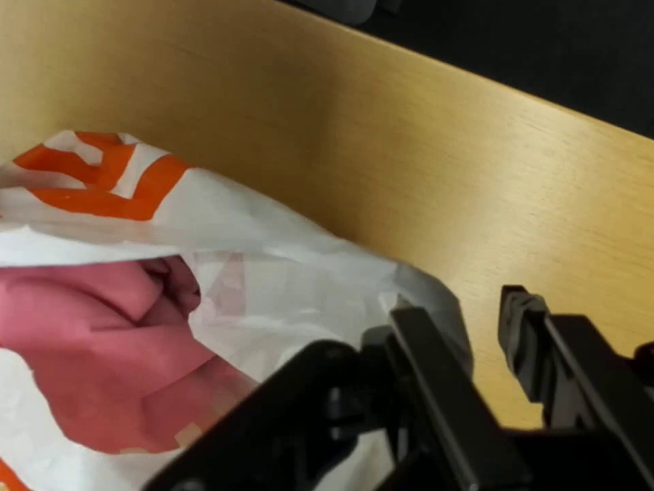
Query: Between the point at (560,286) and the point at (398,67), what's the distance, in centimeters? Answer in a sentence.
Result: The distance separating the point at (560,286) and the point at (398,67) is roughly 20.4 cm.
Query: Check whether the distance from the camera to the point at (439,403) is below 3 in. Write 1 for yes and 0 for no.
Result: 0
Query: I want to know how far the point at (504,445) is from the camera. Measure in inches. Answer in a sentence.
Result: The point at (504,445) sits 3.0 in from the camera.
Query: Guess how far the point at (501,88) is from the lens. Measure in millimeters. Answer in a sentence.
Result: Looking through the camera, the point at (501,88) is about 327 mm away.
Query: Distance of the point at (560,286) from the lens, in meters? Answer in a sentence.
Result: Looking through the camera, the point at (560,286) is about 0.372 m away.
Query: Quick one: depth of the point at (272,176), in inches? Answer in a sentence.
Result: Looking through the camera, the point at (272,176) is about 14.9 in away.
